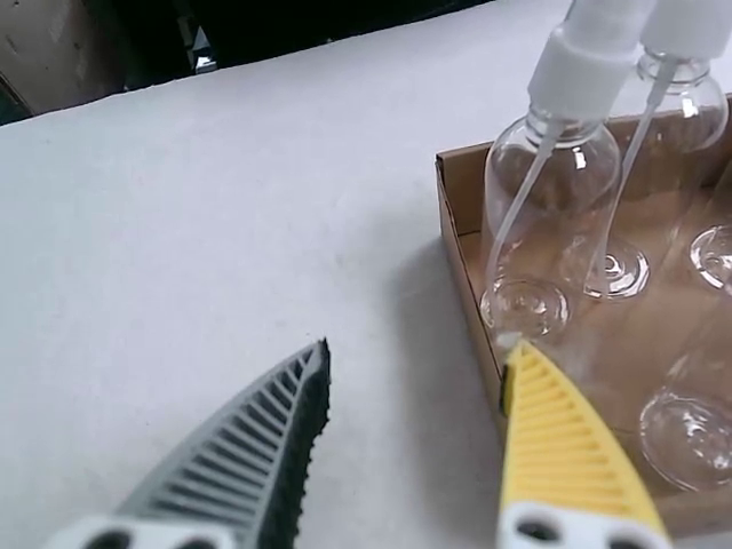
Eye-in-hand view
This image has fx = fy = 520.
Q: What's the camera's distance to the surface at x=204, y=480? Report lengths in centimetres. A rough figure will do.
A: 9
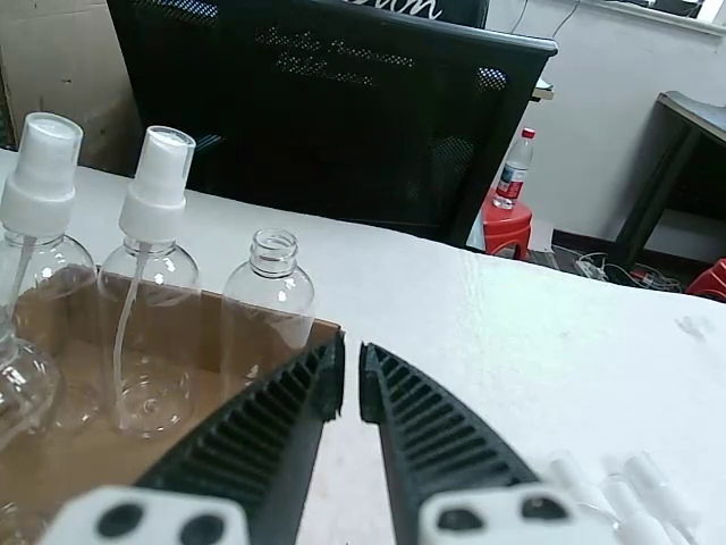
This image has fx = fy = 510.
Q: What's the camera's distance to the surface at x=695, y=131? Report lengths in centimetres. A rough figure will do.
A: 175
